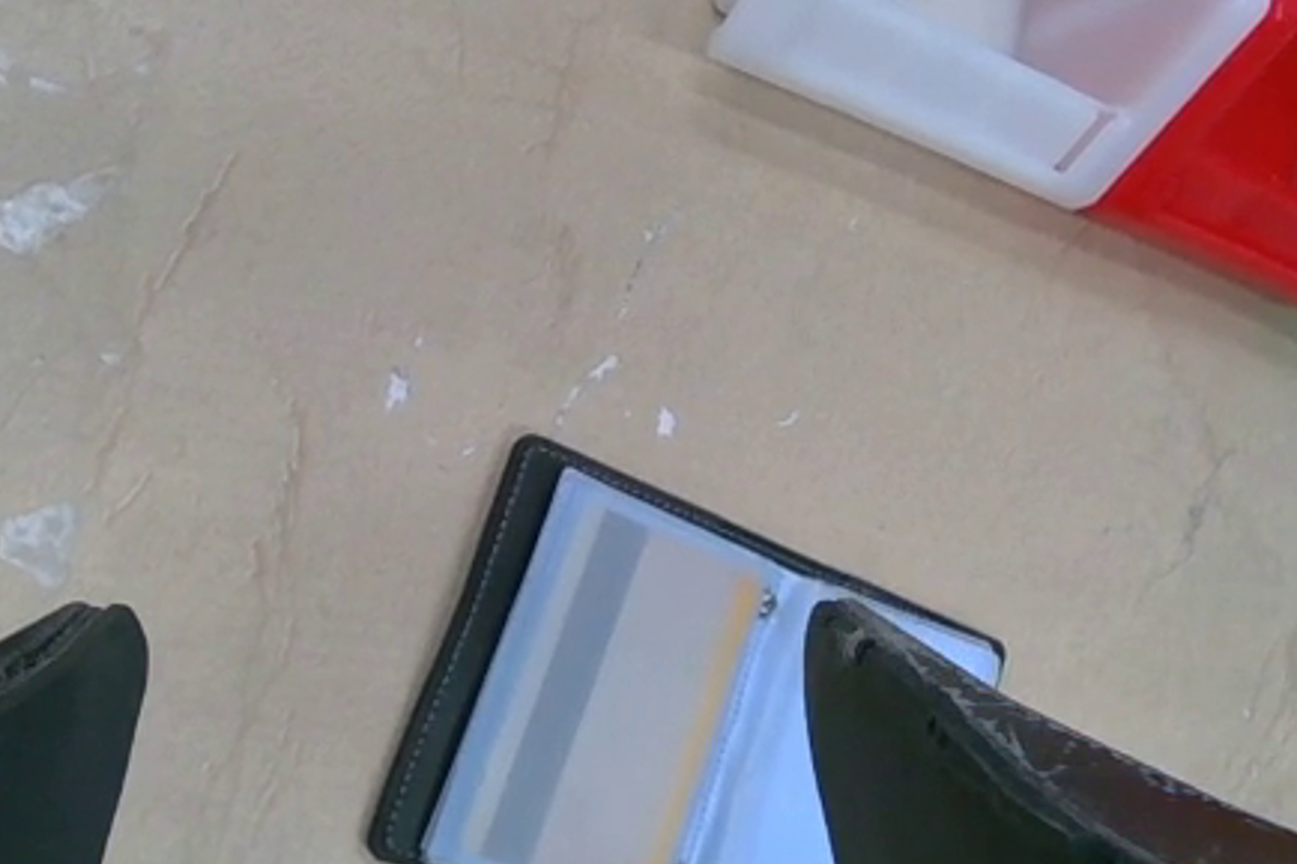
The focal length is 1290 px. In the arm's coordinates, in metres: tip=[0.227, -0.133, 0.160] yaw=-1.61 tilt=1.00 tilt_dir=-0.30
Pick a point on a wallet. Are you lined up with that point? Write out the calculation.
Wallet: pixel (596, 790)
Where the gripper would land if it went straight down: (240, 598)
Offset right in the image ≈ 0.084 m
Offset up in the image ≈ -0.046 m
Image right, in the arm's axes = (cos(yaw), sin(yaw)) = (cos(-1.61), sin(-1.61)) = (-0.039, -0.999)
Image up, in the arm's axes = (-sin(yaw), cos(yaw)) = (0.999, -0.039)
Move = offset right × image right + offset up × image up = 0.084 × (-0.039, -0.999) + (-0.046) × (0.999, -0.039) = (-0.049, -0.082) m
Goal = tip + move = (0.227, -0.133) + (-0.049, -0.082) = (0.178, -0.215) m
Length of the move = √((-0.049)² + (-0.082)²) = 0.096 m
Lined up (within 0.02 m)? 0.096 ≥ 0.02, so no
